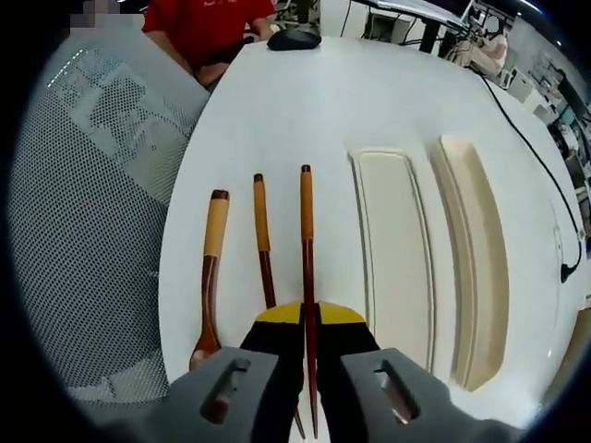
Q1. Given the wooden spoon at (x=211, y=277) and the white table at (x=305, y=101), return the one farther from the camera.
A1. white table

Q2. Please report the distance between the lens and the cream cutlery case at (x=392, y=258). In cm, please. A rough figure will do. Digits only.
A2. 13

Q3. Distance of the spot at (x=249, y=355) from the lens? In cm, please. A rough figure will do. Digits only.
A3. 6

